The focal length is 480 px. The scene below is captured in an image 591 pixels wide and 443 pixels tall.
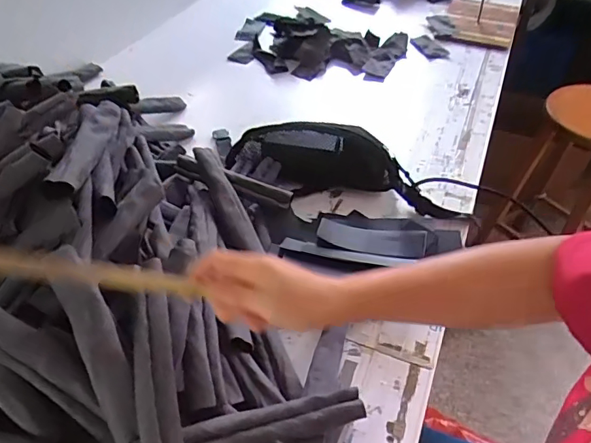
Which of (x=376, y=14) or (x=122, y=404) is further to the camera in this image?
(x=376, y=14)

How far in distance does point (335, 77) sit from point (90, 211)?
2.340ft

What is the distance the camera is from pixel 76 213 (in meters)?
0.466

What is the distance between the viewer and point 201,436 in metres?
0.444

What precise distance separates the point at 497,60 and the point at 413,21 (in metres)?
0.286

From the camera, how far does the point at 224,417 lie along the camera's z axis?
460 mm

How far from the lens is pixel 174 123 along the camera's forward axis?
0.908m

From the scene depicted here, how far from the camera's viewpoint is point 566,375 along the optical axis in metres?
1.328

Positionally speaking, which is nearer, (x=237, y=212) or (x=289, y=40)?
(x=237, y=212)

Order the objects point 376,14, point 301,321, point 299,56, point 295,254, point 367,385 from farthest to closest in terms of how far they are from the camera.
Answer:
1. point 376,14
2. point 299,56
3. point 295,254
4. point 367,385
5. point 301,321

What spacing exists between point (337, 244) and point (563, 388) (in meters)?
1.031

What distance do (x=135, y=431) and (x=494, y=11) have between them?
1.282 m

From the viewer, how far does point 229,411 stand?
18.97 inches

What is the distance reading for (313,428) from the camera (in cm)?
47.4

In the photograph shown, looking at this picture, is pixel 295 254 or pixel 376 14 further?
pixel 376 14

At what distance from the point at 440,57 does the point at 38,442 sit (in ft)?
3.631

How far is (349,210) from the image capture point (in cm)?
77.1

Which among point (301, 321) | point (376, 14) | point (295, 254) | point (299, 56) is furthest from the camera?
point (376, 14)

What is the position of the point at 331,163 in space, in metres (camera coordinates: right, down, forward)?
(0.059, -0.096, 0.796)

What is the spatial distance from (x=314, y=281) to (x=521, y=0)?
1.753m

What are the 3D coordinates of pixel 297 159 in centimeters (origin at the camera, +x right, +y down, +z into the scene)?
(0.3, -10.6, 80.8)

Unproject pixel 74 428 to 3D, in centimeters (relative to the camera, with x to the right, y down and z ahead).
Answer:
(-20.7, 19.5, 44.9)

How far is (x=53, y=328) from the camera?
0.451 metres
